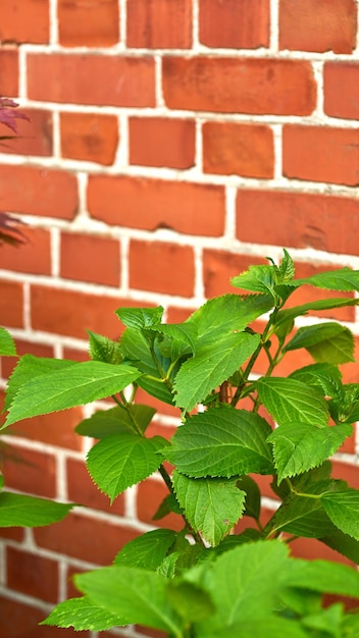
> For the brick seen at [239, 85] and the green leaf seen at [69, 388], which is farther from the camera?
the brick
> For this image, is the spot at [229, 194] less than 1 m away from the camera?
no
> Is it the case that the spot at [78, 464] is closer to the camera than the spot at [331, 126]?
no
> What distance is the spot at [305, 393] from the camera at?
1.56 m
